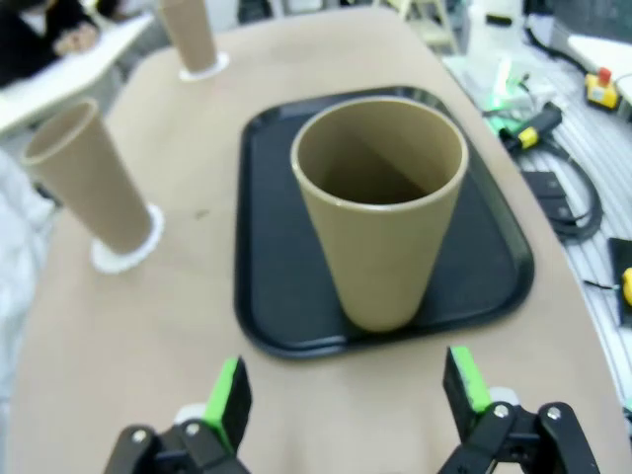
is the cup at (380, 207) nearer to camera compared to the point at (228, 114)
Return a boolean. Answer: true
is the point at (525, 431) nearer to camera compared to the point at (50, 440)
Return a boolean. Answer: true
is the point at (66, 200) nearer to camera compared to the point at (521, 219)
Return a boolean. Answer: true
